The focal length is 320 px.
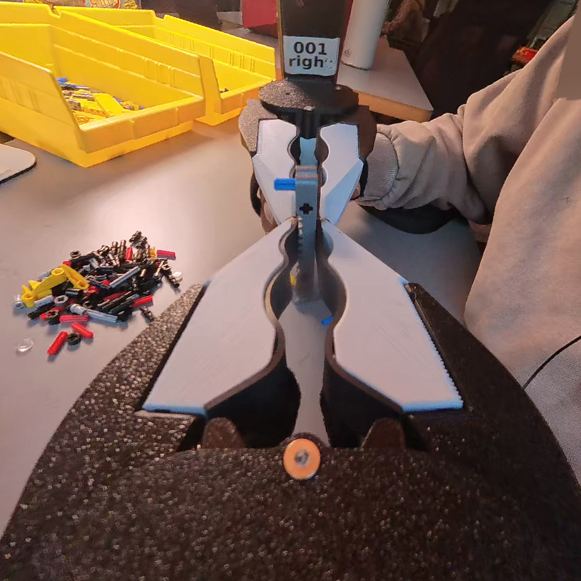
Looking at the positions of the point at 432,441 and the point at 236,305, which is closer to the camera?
the point at 432,441

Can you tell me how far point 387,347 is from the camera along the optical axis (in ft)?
0.252

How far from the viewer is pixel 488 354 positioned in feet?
0.242

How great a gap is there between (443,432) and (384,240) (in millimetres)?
332

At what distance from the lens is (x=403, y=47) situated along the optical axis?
286.6 cm

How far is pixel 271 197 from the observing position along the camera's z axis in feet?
0.542

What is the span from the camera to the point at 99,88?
1.691ft

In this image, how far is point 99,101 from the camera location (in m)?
0.453

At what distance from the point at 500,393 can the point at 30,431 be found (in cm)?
22.6

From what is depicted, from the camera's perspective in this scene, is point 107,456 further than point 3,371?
No

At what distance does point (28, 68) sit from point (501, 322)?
475 mm

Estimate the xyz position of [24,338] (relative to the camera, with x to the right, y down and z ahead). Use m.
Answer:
(-0.171, 0.029, 0.224)

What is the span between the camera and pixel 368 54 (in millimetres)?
795

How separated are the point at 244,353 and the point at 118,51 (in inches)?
23.24

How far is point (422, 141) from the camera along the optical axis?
0.339 m

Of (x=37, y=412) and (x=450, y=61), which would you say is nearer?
(x=37, y=412)

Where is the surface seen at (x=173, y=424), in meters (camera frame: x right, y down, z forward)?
(-0.022, 0.025, 0.065)
